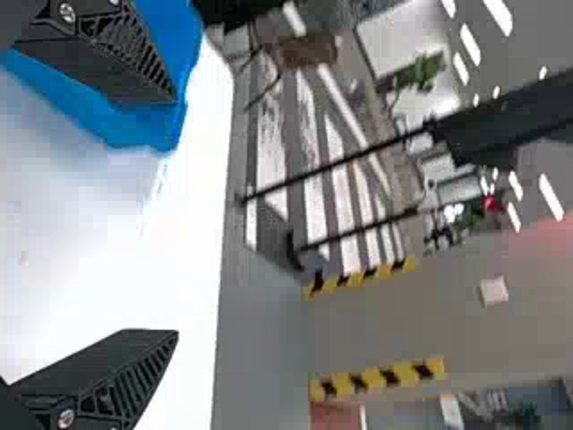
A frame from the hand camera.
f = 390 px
does the camera sit more than 0.2m from pixel (47,350)
Return a boolean. -> true
Estimate the distance from the camera to pixel (448,361). Round it. Tell me briefly. -> Close to 2.0m.
Seen from the camera, which is farther off, pixel (434,312) or pixel (330,151)? Tell me briefly. -> Pixel (330,151), it's more distant.
